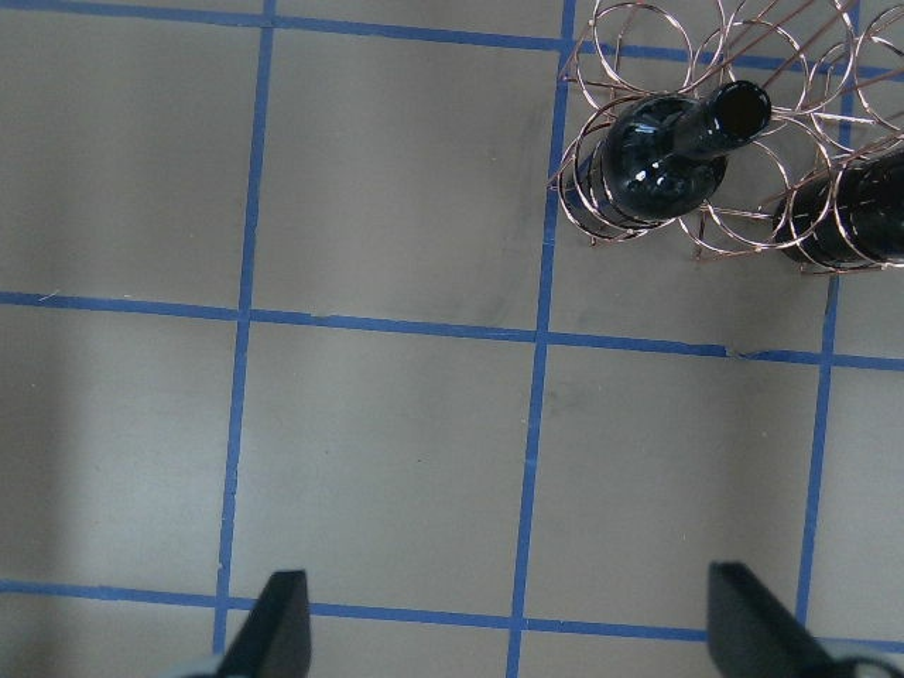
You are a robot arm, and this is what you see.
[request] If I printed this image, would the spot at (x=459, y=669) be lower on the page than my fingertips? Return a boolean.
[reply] true
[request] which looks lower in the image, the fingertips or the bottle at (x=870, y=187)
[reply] the fingertips
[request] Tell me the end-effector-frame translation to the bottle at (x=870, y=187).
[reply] right by 244 millimetres, up by 129 millimetres, forward by 253 millimetres
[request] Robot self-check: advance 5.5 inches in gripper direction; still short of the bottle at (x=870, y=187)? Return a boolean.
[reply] true
